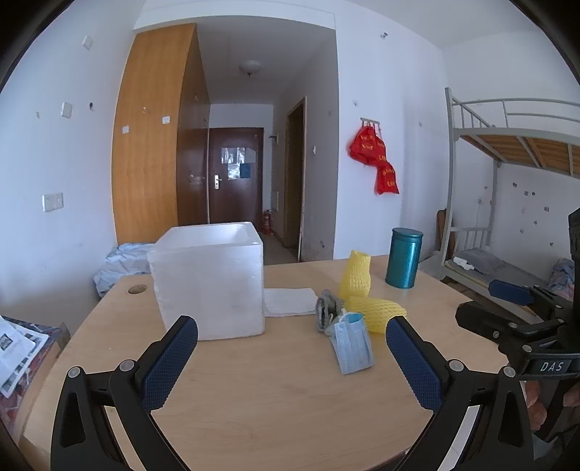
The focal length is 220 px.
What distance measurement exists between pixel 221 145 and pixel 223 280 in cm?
406.1

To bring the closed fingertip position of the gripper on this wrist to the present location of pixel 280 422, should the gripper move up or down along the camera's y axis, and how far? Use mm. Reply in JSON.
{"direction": "down", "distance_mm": 161}

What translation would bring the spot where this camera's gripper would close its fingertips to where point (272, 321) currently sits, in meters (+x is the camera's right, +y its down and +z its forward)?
(-0.035, 0.095, 0.273)

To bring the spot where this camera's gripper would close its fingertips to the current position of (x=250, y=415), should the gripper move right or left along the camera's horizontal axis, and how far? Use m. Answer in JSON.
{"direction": "left", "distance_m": 0.048}

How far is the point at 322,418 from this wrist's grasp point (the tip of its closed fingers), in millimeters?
181

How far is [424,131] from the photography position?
70.21 inches

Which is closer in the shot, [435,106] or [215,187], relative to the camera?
[435,106]

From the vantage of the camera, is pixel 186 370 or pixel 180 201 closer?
pixel 186 370

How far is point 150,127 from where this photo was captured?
4.140ft

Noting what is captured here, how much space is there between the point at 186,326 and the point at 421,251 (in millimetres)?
2624

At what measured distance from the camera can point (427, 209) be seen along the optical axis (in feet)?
6.815

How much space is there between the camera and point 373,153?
1.572m

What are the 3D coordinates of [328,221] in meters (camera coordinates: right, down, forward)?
(0.332, -0.272, 1.936)

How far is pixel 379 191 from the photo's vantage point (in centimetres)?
177.5

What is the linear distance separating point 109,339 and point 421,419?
0.512 m

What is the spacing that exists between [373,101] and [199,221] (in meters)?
2.529

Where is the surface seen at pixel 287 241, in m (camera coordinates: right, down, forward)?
(-0.058, -0.164, 3.331)

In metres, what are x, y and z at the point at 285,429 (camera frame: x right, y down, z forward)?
(-0.006, 0.198, 0.192)

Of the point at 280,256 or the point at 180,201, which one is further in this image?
the point at 280,256

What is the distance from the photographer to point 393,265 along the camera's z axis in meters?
0.538

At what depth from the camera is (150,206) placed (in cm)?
146.1

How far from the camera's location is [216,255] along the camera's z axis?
29.8cm

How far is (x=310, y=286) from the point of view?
54.5 centimetres

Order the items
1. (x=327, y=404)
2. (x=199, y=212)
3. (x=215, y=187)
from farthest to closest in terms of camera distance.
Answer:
(x=215, y=187), (x=199, y=212), (x=327, y=404)

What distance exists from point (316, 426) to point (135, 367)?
0.222 metres

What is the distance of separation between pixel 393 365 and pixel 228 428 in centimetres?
24.7

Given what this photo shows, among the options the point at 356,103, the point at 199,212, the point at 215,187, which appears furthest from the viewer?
the point at 215,187
